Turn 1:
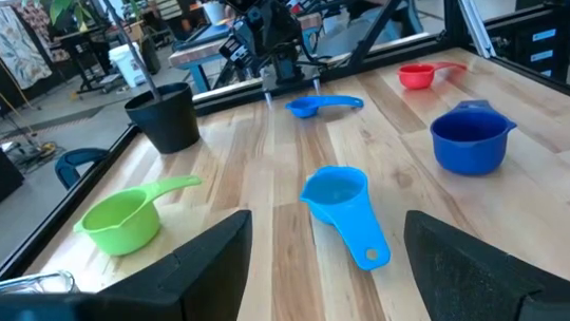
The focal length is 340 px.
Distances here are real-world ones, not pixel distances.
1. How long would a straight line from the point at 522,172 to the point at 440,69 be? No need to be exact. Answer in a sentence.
The distance separating the point at 522,172 and the point at 440,69 is roughly 34 centimeters.
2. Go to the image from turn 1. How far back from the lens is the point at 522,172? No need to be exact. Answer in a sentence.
The point at 522,172 appears at a camera distance of 33 centimeters.
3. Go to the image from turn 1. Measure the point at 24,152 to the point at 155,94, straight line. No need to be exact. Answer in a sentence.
The vector from the point at 24,152 to the point at 155,94 has a length of 392 centimeters.
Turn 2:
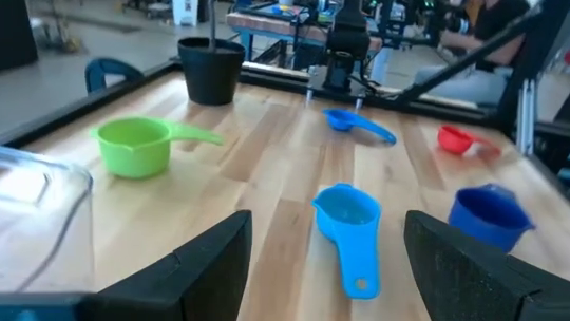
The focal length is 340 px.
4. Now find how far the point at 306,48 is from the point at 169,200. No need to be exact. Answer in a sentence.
The distance of the point at 169,200 from the point at 306,48 is about 147 centimeters.
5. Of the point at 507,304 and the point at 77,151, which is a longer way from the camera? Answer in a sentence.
Comparing how far the point at 507,304 and the point at 77,151 are from the camera, the farther is the point at 77,151.
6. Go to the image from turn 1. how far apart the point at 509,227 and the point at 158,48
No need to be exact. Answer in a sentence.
As the crow flies, the point at 509,227 to the point at 158,48 is 495 centimeters.
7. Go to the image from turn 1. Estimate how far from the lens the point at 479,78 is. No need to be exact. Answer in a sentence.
The depth at the point at 479,78 is 55 centimeters.
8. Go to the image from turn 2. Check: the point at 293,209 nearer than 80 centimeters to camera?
Yes.
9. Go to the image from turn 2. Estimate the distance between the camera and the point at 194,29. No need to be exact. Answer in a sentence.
Judging by eye, the point at 194,29 is 471 centimeters from the camera.
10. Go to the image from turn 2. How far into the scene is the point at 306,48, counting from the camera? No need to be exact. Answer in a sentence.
Seen from the camera, the point at 306,48 lies at a depth of 171 centimeters.
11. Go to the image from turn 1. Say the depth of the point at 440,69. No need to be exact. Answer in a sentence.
The point at 440,69 appears at a camera distance of 62 centimeters.
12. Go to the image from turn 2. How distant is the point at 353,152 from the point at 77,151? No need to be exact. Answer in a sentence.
The estimated distance from the point at 353,152 to the point at 77,151 is 38 centimeters.
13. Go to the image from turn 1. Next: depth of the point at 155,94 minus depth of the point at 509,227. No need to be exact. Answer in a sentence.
The offset in depth of the point at 155,94 relative to the point at 509,227 is 33 centimeters.
